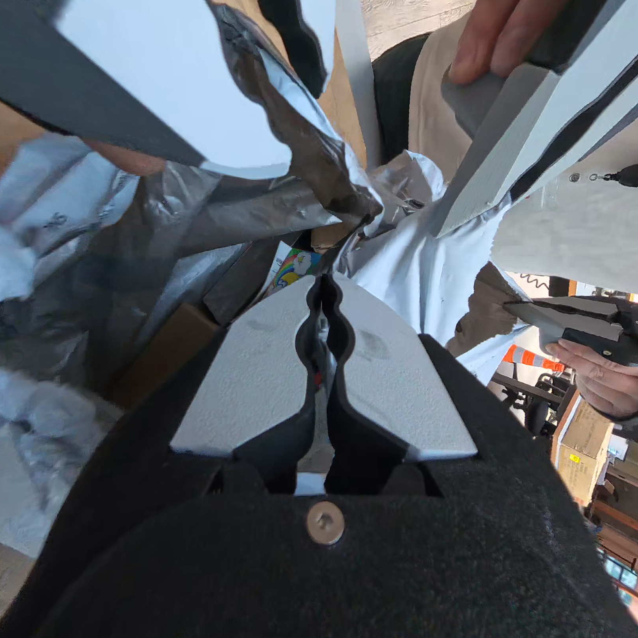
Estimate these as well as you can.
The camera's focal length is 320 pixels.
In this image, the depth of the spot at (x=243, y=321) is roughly 9.9 cm.
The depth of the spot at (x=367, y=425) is 6.9 cm.
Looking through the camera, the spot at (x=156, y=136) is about 7.2 cm away.
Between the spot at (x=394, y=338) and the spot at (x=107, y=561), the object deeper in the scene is the spot at (x=394, y=338).
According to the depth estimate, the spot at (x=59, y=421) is 23.0 cm from the camera.
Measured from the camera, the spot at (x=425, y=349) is 8.9 cm away.
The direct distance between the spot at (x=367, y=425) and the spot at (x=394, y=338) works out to 3.2 cm.
